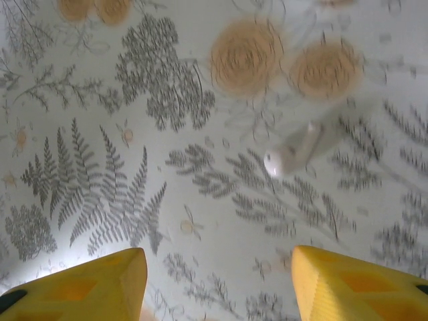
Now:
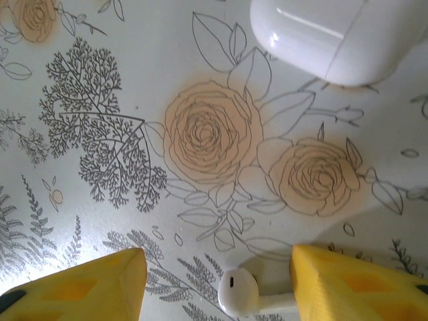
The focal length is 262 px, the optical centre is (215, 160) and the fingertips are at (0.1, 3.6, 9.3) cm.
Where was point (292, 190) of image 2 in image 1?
[307, 84]
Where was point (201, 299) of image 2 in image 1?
[246, 187]
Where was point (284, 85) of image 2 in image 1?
[294, 12]
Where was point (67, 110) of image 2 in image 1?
[137, 66]
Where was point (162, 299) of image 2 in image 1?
[214, 197]
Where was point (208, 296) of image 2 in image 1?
[251, 183]
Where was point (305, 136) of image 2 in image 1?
[312, 44]
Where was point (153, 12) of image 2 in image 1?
out of view
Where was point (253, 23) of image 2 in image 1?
out of view
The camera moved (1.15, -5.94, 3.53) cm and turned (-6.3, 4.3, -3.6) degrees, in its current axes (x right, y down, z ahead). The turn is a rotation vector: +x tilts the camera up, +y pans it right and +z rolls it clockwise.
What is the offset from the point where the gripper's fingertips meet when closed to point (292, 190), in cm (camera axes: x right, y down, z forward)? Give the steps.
Match in image 1: (307, 84)
Lens distortion: small
With the camera's turn undone = (307, 84) rotated by (6.3, -4.3, 3.6) degrees = (294, 59)
Disparity in y = 59 - 190 = -131 px
Pixels from centre = 59 - 160 = -101 px
Depth = (focal length · move down - pixels from centre · move ahead) / disparity = (262 · (-5.94) - (-101) · 3.53) / (-131) = (-1556.28 - (-356.53)) / (-131) = -1199.75 / (-131) = 9.2 cm
Right of the camera = (x - centre x) · depth / focal length = (292 - 215) · 9.2 / 262 = 2.7 cm
Down from the camera = (y - centre y) · depth / focal length = (190 - 160) · 9.2 / 262 = 1.1 cm
From the fingertips = (right, down, depth) - fingertips = (2.7, 1.1, 9.2) - (0.1, 3.6, 9.3) = (2.6, -2.5, -0.1) cm
Would the fingertips close on that exact spot? no
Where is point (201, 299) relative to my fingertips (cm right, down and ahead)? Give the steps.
Match in image 1: (246, 187)
Lens distortion: small
With the camera's turn undone = (246, 187) rotated by (6.3, -4.3, 3.6) degrees = (225, 159)
Disparity in y = 159 - 299 = -140 px
Pixels from centre = 159 - 160 = -1 px
Depth = (focal length · move down - pixels from centre · move ahead) / disparity = (262 · (-5.94) - (-1) · 3.53) / (-140) = (-1556.28 - (-3.53)) / (-140) = -1552.75 / (-140) = 11.1 cm
Right of the camera = (x - centre x) · depth / focal length = (201 - 215) · 11.1 / 262 = -0.6 cm
Down from the camera = (y - centre y) · depth / focal length = (299 - 160) · 11.1 / 262 = 5.9 cm
From the fingertips = (right, down, depth) - fingertips = (-0.6, 5.9, 11.1) - (0.1, 3.6, 9.3) = (-0.7, 2.3, 1.8) cm
Would the fingertips close on that exact spot? no
